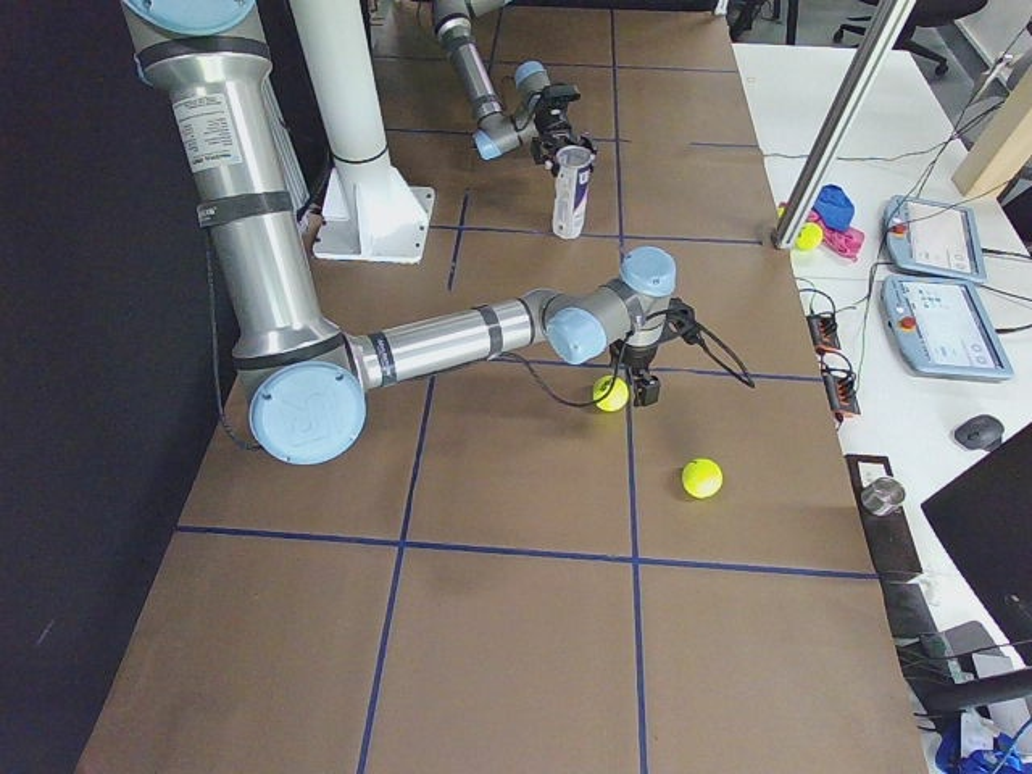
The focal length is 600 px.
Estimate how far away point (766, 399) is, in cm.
119.2
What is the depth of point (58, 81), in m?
0.79
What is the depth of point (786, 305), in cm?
133.4
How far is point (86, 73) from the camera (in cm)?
83.2
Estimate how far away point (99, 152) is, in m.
0.88
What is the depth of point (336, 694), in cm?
89.1
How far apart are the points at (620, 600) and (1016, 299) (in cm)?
132.4
